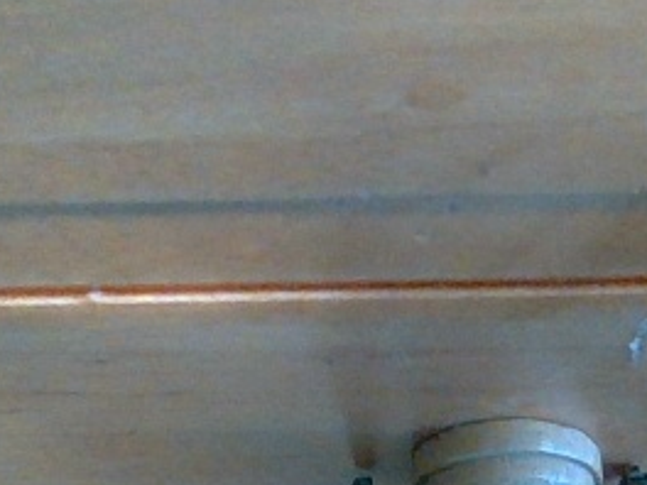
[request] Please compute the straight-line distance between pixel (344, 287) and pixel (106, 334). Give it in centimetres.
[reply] I get 1.8 centimetres.
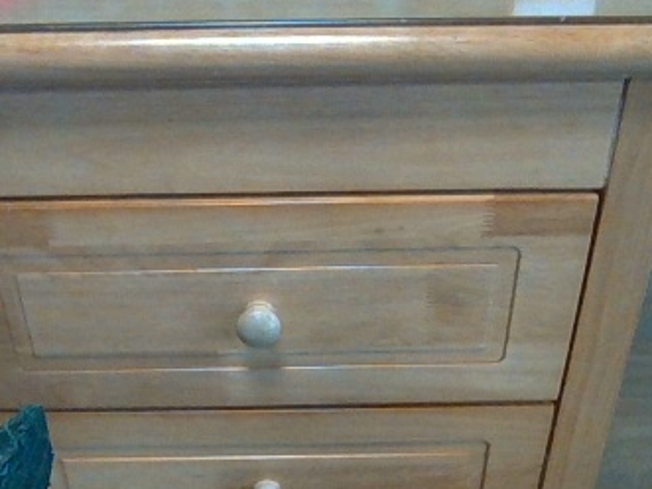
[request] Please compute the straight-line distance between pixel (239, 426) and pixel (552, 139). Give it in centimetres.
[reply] I get 26.0 centimetres.
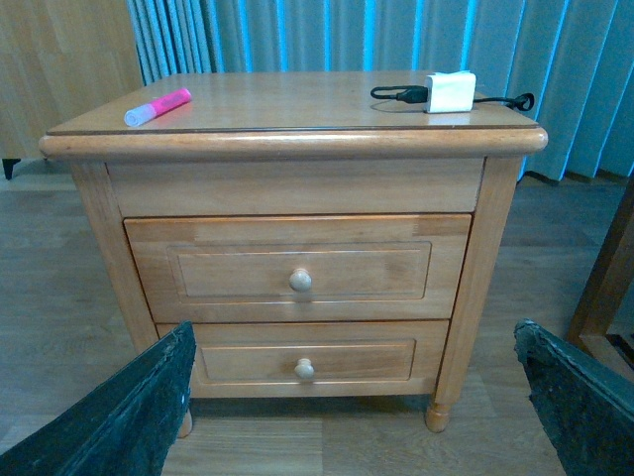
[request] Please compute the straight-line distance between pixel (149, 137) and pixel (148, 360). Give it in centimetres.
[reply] I get 32.7 centimetres.
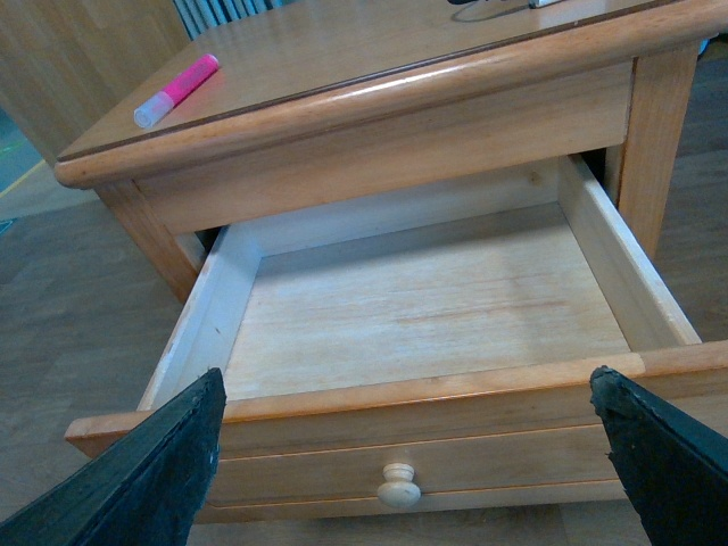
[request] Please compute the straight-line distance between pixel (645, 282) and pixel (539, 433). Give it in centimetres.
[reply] I get 12.5 centimetres.
